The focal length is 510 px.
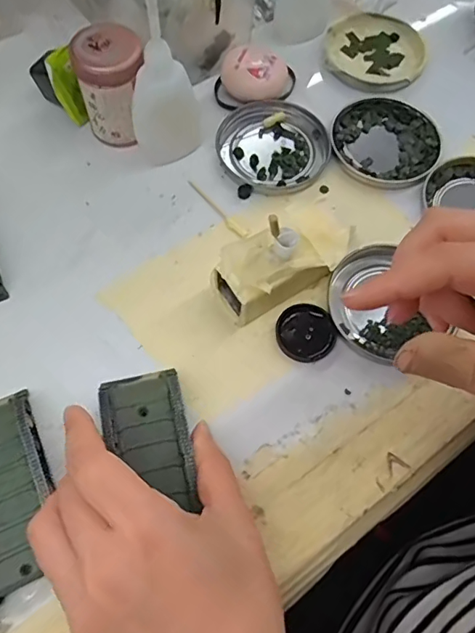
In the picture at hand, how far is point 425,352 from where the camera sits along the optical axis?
19.1 centimetres

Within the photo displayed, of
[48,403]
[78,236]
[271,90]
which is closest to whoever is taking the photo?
[48,403]

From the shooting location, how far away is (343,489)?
273mm

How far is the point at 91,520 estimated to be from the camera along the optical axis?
203 mm

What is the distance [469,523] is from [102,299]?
346 mm

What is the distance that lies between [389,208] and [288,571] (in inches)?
9.35

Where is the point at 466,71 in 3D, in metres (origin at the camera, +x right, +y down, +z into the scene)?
(0.190, -0.203, 0.420)

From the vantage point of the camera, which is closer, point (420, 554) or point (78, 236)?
point (78, 236)

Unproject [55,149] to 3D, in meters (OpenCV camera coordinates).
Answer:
(-0.130, -0.120, 0.363)

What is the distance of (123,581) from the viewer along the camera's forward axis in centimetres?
18.9

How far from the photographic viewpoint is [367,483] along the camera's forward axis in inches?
10.83

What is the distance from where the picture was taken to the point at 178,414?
269 mm

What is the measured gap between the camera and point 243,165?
36.1 cm

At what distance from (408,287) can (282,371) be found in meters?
0.116

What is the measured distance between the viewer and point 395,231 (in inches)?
13.72

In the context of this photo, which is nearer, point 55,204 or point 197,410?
point 197,410

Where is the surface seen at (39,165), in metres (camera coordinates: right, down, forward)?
(-0.140, -0.107, 0.357)

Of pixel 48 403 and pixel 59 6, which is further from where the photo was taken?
pixel 59 6

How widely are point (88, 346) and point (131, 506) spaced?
0.423 feet

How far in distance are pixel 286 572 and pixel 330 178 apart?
0.828 ft

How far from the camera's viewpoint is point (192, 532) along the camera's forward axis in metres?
0.198

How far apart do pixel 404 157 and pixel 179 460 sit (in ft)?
0.867

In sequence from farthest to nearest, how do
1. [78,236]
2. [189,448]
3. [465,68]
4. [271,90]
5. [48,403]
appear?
[465,68]
[271,90]
[78,236]
[48,403]
[189,448]
